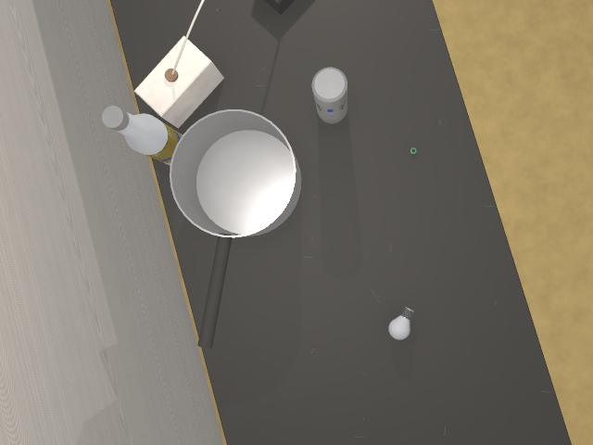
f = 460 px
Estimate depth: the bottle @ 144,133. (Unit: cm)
68 centimetres
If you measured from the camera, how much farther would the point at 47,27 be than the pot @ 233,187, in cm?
45 centimetres
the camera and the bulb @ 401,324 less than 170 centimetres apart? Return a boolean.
true
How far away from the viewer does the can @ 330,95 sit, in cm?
68 centimetres
